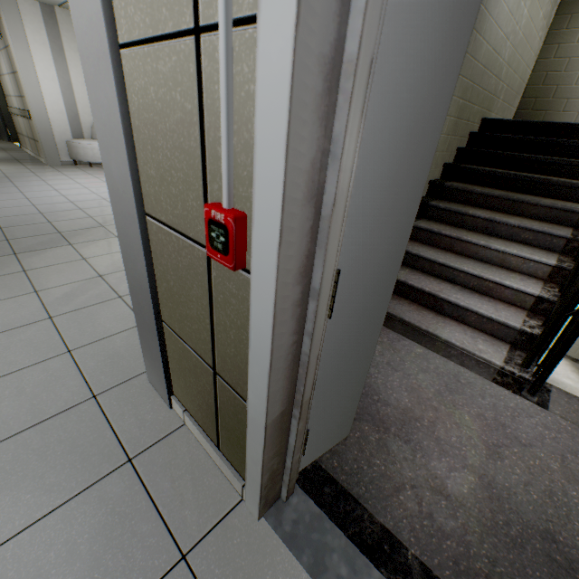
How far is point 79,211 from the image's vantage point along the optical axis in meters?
4.50

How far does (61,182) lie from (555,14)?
8980 mm

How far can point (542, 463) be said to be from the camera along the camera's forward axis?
5.09ft

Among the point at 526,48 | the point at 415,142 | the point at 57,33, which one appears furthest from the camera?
the point at 57,33

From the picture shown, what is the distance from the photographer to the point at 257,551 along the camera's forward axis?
1.13 metres

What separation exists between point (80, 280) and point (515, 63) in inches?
230

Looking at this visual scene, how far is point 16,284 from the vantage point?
259cm

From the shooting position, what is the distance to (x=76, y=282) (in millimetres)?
2705

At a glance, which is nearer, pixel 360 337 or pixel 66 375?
pixel 360 337

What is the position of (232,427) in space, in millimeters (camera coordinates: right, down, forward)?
(-231, 556, 1166)

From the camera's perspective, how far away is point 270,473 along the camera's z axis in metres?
1.10

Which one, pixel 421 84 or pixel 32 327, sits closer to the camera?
pixel 421 84

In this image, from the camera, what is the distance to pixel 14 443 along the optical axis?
1.40m

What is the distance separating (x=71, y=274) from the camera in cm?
282

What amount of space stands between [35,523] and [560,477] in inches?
95.6

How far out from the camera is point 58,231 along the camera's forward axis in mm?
3740

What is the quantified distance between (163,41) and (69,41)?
9493 millimetres

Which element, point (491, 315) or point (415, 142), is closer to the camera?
point (415, 142)

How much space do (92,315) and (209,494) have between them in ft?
5.69

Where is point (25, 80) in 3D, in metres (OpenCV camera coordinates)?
(-6.02, -4.76, 6.61)

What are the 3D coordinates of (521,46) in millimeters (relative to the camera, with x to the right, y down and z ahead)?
(2992, -3132, 3732)

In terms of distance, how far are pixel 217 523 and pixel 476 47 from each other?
421 cm

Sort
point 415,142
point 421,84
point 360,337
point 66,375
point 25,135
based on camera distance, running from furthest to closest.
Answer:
point 25,135 > point 66,375 > point 360,337 > point 415,142 > point 421,84
